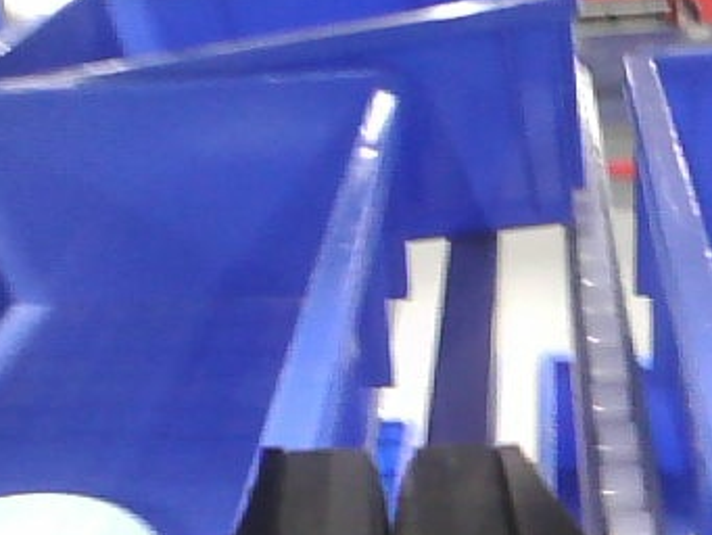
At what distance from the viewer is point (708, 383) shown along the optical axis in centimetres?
35.1

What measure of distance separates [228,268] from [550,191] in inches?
9.21

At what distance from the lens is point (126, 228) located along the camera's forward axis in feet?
2.427

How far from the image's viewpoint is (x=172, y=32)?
104.9cm

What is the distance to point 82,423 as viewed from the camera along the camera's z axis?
0.653 meters

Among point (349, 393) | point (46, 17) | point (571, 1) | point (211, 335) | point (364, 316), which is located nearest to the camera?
point (349, 393)

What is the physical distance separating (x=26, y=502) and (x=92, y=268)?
0.226 meters

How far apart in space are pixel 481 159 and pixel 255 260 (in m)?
0.173

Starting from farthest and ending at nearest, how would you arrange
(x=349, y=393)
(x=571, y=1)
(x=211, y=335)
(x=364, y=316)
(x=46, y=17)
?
(x=46, y=17) > (x=211, y=335) > (x=571, y=1) > (x=364, y=316) > (x=349, y=393)

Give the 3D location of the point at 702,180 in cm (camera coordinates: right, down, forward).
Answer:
(22.1, -5.5, 65.6)

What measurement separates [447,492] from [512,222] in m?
0.645

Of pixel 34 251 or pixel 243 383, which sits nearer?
pixel 243 383

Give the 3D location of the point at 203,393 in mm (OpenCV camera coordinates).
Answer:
(-96, 80, 661)

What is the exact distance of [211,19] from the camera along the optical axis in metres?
1.035

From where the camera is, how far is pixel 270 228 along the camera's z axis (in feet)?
2.339

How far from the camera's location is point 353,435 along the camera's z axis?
1.467 feet

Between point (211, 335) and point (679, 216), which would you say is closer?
point (679, 216)

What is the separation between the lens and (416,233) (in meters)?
0.752

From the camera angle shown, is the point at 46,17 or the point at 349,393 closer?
the point at 349,393

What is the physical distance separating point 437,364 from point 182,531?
0.579ft

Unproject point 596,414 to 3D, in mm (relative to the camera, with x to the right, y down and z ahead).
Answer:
(142, 87, 614)

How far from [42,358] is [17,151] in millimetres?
145

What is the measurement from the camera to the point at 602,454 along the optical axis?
0.588 m
